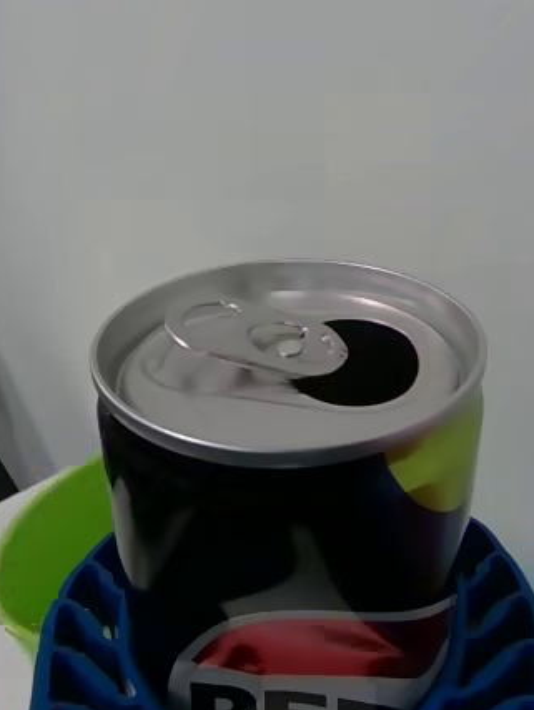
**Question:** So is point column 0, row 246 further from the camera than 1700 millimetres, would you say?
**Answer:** No

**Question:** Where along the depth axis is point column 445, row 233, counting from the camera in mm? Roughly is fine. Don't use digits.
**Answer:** Two hundred thirty-one millimetres

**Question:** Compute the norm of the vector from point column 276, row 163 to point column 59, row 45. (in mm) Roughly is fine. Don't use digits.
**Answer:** Two hundred fifty-three millimetres

